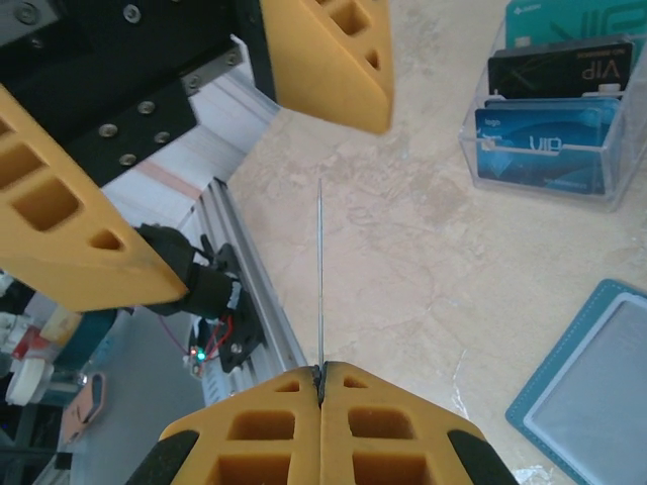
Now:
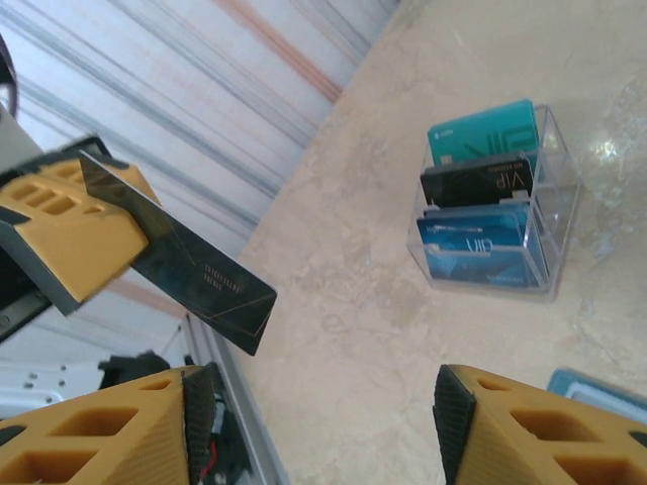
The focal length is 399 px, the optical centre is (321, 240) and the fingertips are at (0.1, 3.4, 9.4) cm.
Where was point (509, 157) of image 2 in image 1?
[608, 40]
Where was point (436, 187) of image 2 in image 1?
[505, 74]
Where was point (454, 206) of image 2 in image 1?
[523, 97]
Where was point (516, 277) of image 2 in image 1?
[578, 182]
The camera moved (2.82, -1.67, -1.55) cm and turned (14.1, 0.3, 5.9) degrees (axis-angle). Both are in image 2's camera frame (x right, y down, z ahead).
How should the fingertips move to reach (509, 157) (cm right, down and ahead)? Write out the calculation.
Match in image 1: (608, 40)
Lens distortion: small
Without the rotation = (608, 40) rotated by (-14.1, -0.3, -5.9) degrees = (564, 127)
Shift in x = 564 − 509 = 55 px
Pixels from centre = 564 − 321 = 243 px
Depth = (focal length × move right − pixels from centre × move ahead) ÷ shift = (399 × 2.82 − 243 × (-1.55)) ÷ 55 = (1125.18 − (-376.65)) ÷ 55 = 1501.83 ÷ 55 = 27.3 cm
Right of the camera = (x − centre x) × depth ÷ focal length = (509 − 321) × 27.3 ÷ 399 = 12.9 cm
Down from the camera = (y − centre y) × depth ÷ focal length = (157 − 240) × 27.3 ÷ 399 = -5.7 cm
From the fingertips = (right, down, depth) − fingertips = (12.9, -5.7, 27.3) − (0.1, 3.4, 9.4) = (12.8, -9.1, 17.9) cm
If I closed now, would that point be between the fingertips? no
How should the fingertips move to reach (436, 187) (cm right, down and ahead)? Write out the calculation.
Match in image 1: (505, 74)
Lens distortion: small
Without the rotation = (505, 74) rotated by (-14.1, -0.3, -5.9) degrees = (478, 164)
Shift in x = 478 − 436 = 42 px
Pixels from centre = 478 − 321 = 157 px
Depth = (focal length × move right − pixels from centre × move ahead) ÷ shift = (399 × 2.82 − 157 × (-1.55)) ÷ 42 = (1125.18 − (-243.35)) ÷ 42 = 1368.53 ÷ 42 = 32.6 cm
Right of the camera = (x − centre x) × depth ÷ focal length = (436 − 321) × 32.6 ÷ 399 = 9.4 cm
Down from the camera = (y − centre y) × depth ÷ focal length = (187 − 240) × 32.6 ÷ 399 = -4.3 cm
From the fingertips = (right, down, depth) − fingertips = (9.4, -4.3, 32.6) − (0.1, 3.4, 9.4) = (9.3, -7.7, 23.2) cm
If I closed now, would that point be between the fingertips? no
